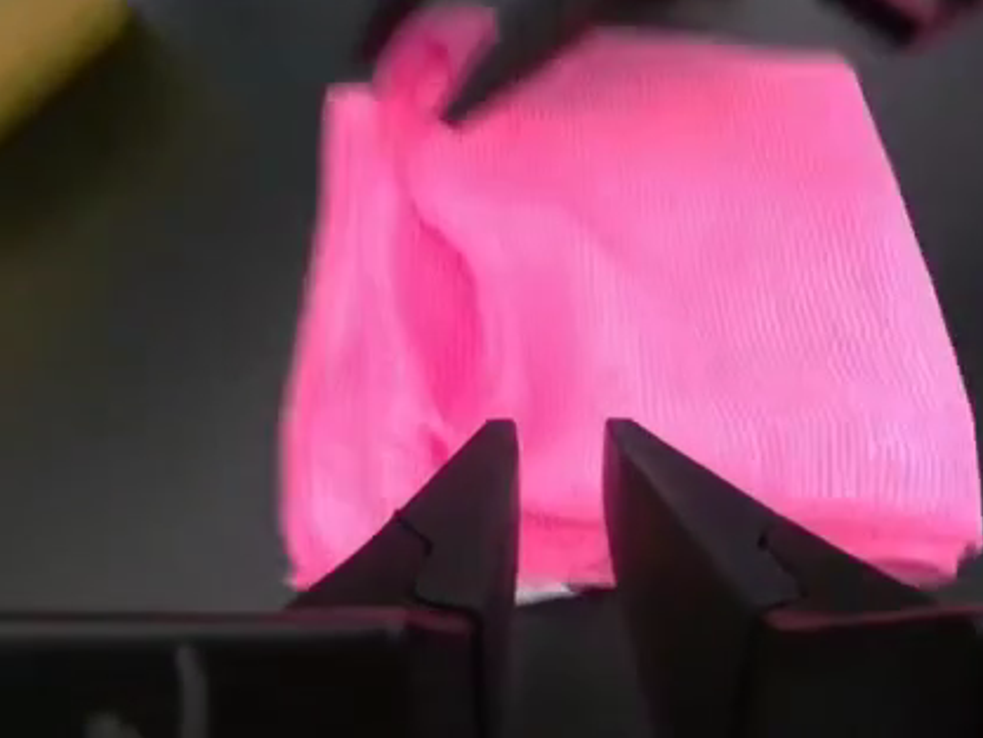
To point the jaws dead-on at the pink towel near (630, 251), how much should they move horizontally and vertically in the gripper frame, in cm? Leave out the unit. Positive means right and up.
(+2.4, +0.9)
What advance is still needed to bring the fingertips level with the pink towel near (630, 251), in cm? Leave out the unit.
8.6
